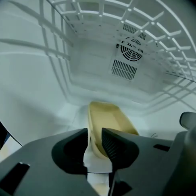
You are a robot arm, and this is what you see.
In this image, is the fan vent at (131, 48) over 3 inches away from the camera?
yes
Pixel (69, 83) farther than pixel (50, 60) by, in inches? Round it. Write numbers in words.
five inches
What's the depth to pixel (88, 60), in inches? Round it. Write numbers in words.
seven inches
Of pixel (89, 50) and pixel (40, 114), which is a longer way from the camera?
pixel (89, 50)
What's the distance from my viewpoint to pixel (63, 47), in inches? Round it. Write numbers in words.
four inches
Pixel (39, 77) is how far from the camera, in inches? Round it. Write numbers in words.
three inches
